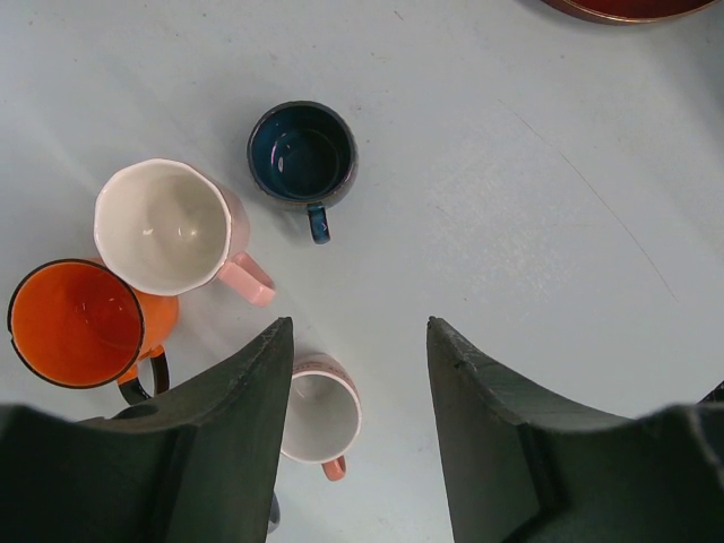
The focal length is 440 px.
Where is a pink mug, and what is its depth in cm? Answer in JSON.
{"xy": [171, 226], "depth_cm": 37.0}
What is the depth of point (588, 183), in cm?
40.3
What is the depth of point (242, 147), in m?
0.374
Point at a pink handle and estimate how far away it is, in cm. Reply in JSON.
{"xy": [334, 468], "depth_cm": 33.0}
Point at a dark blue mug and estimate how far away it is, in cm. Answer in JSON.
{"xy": [302, 152], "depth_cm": 37.5}
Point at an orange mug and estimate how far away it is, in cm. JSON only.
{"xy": [78, 322], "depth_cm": 35.7}
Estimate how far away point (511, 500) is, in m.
0.067
